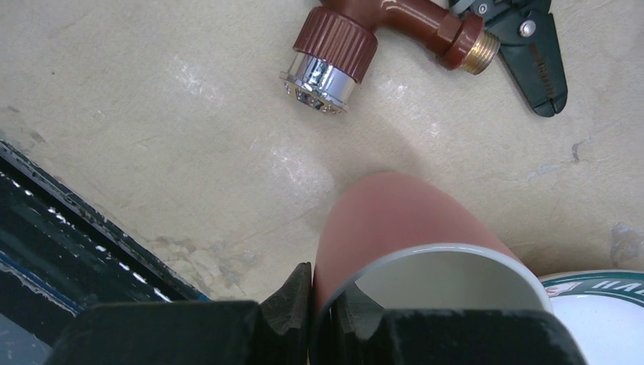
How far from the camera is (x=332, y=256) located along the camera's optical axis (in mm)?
116

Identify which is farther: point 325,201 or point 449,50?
point 325,201

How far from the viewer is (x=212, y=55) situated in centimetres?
18.5

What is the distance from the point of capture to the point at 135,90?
0.195 m

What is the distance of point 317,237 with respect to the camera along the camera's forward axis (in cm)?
22.6

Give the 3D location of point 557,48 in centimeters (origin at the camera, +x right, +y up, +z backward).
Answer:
(11.8, 7.1, -16.7)

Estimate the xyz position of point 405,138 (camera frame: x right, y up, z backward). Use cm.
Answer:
(4.7, 2.9, -19.7)

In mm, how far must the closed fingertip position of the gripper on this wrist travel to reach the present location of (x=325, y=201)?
74

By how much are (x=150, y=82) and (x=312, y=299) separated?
164 mm

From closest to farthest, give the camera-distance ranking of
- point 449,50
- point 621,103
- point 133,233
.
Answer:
point 449,50, point 621,103, point 133,233

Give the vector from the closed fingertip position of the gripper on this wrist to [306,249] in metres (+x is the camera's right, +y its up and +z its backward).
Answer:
(-0.013, -0.007, -0.084)

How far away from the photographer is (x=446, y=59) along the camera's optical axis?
161 mm

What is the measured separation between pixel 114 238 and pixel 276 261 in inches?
4.66

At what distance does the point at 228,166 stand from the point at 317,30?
103 millimetres

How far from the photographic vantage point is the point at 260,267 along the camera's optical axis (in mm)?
238

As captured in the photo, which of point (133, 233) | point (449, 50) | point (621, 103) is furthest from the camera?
point (133, 233)

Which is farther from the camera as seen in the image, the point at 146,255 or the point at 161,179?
the point at 146,255

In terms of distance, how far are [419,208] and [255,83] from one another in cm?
12.3

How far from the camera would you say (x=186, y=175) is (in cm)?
21.4

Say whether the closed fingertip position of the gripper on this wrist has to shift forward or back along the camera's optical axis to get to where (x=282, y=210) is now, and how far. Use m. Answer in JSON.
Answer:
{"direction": "forward", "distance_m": 0.073}

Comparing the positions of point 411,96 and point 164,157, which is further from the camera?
point 164,157

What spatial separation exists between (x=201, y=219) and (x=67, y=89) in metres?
0.112

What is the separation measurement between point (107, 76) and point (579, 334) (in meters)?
0.238

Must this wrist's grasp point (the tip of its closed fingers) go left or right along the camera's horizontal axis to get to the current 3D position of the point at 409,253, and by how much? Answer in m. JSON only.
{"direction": "right", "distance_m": 0.026}

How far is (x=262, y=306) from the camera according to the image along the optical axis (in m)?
0.088

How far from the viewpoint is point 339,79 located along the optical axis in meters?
0.152

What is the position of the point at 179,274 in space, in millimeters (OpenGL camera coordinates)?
(-111, -66, -245)
